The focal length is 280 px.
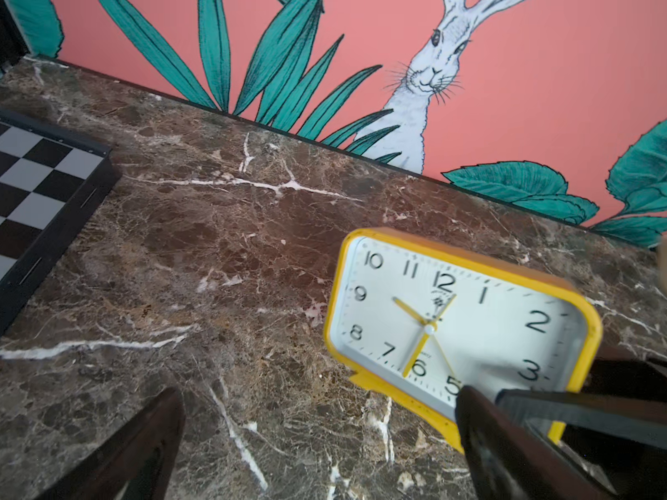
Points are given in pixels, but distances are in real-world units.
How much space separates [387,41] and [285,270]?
11.58 inches

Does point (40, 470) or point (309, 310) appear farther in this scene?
point (309, 310)

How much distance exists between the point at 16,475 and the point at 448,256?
1.021ft

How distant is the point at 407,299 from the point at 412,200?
0.28m

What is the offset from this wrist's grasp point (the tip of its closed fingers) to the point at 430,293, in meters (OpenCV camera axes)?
(0.067, -0.022, 0.090)

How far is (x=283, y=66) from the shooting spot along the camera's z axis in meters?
0.37

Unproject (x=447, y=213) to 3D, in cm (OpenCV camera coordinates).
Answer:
(17.9, -5.6, 45.6)

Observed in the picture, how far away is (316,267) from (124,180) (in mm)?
230

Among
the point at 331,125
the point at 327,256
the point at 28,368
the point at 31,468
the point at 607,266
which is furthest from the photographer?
the point at 607,266

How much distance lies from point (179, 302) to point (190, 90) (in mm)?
305

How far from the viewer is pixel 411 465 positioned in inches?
10.53

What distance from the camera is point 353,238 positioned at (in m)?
0.20

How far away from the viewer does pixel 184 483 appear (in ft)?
0.67

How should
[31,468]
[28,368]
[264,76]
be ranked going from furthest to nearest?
[264,76], [28,368], [31,468]

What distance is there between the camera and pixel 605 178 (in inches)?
20.55

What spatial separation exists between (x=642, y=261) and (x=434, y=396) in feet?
2.20

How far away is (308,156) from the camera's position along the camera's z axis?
0.41 m

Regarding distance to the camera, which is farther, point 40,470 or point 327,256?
point 327,256

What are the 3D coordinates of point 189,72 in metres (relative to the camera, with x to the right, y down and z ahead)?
(-0.200, -0.231, 0.373)

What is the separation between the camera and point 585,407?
0.455ft

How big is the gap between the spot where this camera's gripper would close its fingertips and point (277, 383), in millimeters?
181

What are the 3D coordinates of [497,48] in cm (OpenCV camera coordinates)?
(20.4, -23.6, 35.9)

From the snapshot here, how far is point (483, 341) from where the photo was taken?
0.570 feet

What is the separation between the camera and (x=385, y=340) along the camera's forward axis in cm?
20.3

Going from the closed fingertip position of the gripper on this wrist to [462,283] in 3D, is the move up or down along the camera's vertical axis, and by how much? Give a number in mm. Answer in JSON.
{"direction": "up", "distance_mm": 29}

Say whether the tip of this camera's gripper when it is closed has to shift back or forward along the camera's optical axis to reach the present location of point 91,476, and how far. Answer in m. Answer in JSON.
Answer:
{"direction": "back", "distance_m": 0.037}
